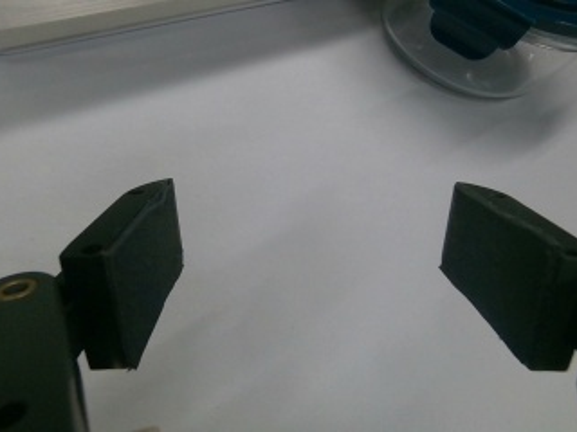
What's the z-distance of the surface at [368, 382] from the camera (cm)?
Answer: 15.2
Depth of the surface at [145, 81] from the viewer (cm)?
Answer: 20.1
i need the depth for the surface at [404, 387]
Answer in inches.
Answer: 6.1
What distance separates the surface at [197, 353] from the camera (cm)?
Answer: 14.2
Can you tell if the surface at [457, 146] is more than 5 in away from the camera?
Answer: yes
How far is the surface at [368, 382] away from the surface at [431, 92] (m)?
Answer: 0.188
